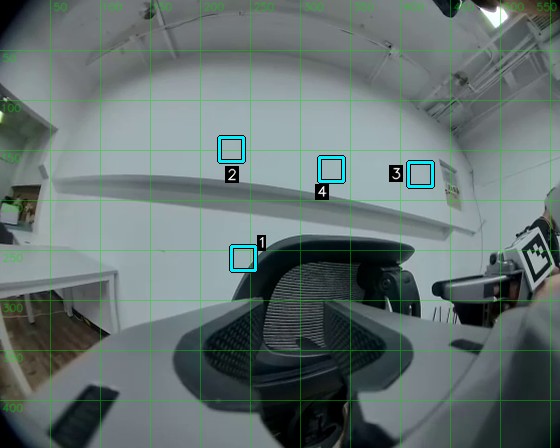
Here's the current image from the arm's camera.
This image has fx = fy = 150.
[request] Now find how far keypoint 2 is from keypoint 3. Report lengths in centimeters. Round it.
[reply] 154
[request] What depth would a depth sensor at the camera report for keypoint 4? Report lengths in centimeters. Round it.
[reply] 91
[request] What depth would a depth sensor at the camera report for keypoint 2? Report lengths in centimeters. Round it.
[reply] 88
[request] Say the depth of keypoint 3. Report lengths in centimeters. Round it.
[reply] 99
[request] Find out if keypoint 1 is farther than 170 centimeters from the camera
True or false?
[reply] false
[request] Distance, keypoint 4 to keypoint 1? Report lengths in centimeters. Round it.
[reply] 79
